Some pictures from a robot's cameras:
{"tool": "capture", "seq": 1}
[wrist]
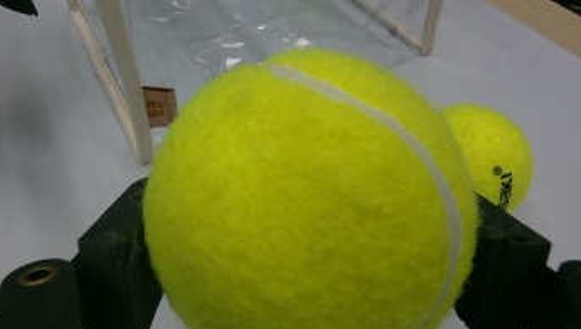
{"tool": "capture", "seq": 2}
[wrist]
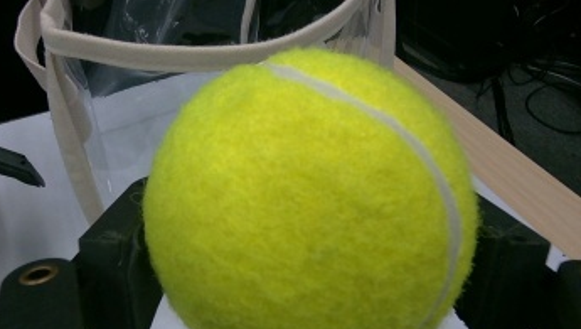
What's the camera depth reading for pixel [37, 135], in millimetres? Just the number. 385
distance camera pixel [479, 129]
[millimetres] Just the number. 467
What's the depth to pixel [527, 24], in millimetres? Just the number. 1584
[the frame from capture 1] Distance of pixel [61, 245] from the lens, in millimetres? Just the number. 198
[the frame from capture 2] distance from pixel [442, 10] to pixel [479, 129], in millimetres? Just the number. 1258
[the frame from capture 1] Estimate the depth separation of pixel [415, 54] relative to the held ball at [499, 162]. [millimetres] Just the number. 143
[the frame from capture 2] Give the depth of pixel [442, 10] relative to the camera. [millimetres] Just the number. 1525
